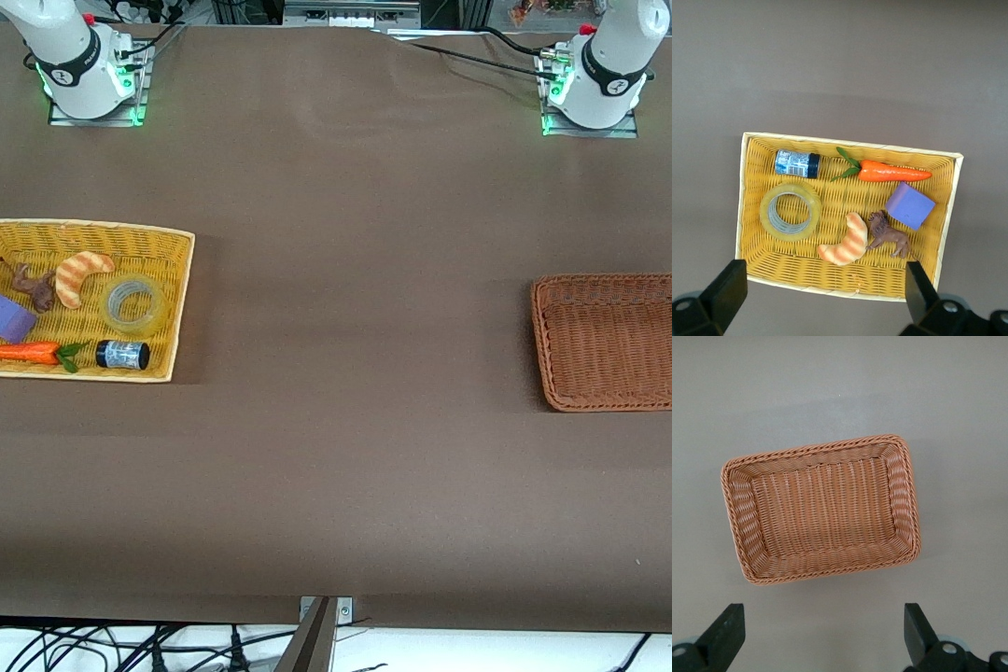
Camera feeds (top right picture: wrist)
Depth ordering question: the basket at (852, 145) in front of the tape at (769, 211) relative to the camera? Yes.
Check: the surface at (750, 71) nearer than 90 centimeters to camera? Yes.
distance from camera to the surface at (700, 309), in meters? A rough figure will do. Approximately 0.11 meters.
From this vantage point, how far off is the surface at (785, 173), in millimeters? Approximately 463 millimeters.
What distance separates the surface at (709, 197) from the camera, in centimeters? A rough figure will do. Approximately 52 centimeters.
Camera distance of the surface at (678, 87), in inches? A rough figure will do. Approximately 19 inches.
